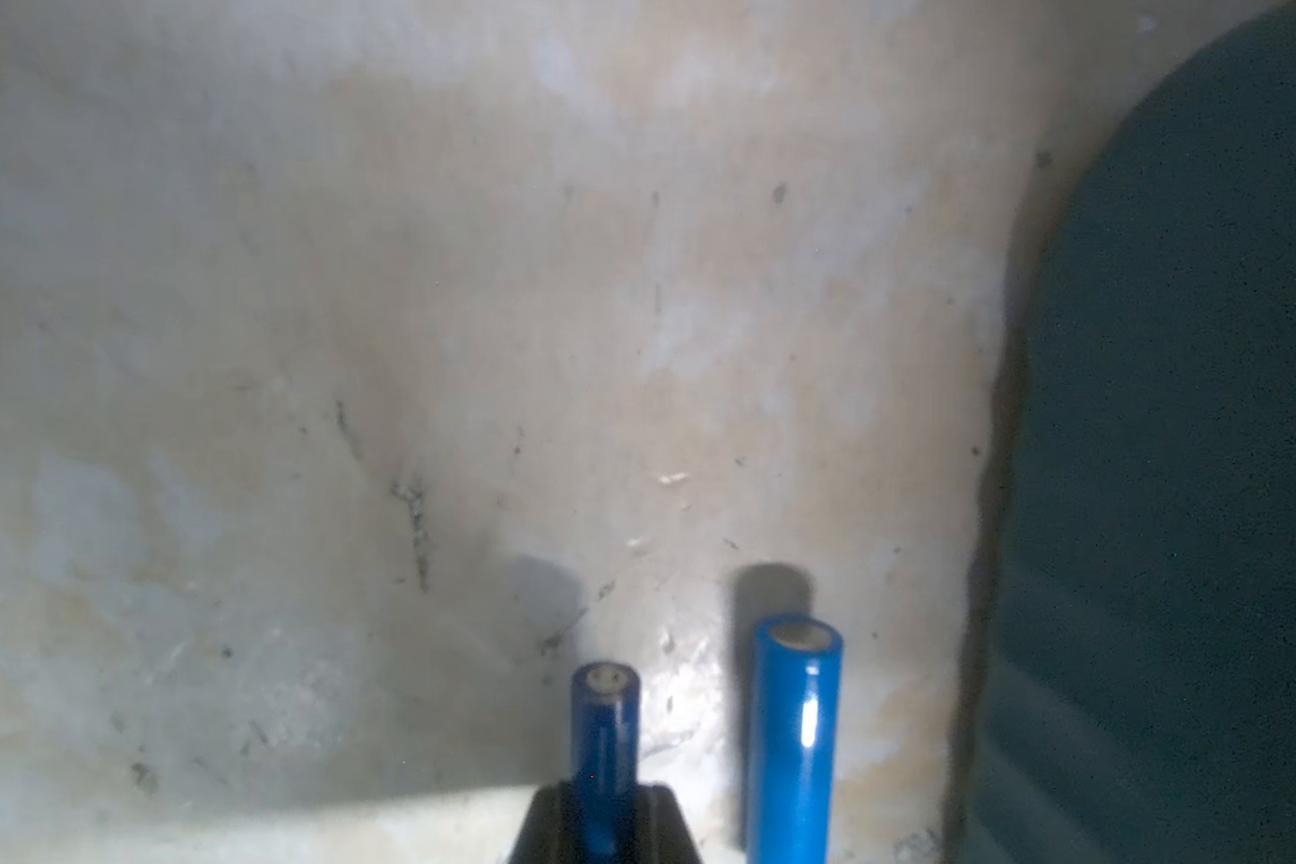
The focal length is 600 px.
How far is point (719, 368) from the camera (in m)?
0.09
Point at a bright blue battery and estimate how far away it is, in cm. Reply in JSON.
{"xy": [798, 648], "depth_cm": 9.4}
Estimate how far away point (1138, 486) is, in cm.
7.6
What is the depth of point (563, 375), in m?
0.09
